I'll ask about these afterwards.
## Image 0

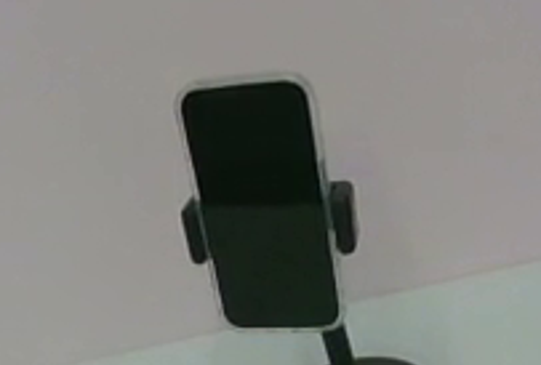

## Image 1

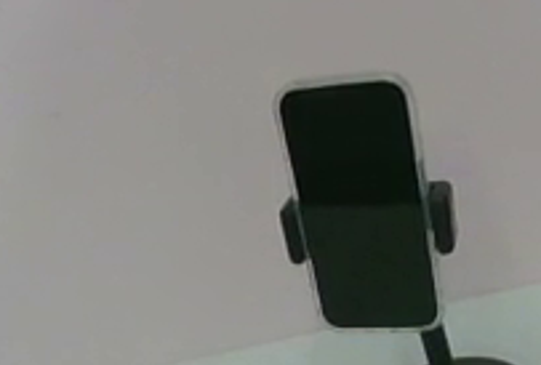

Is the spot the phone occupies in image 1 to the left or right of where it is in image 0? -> Right.
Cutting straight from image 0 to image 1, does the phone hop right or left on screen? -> Right.
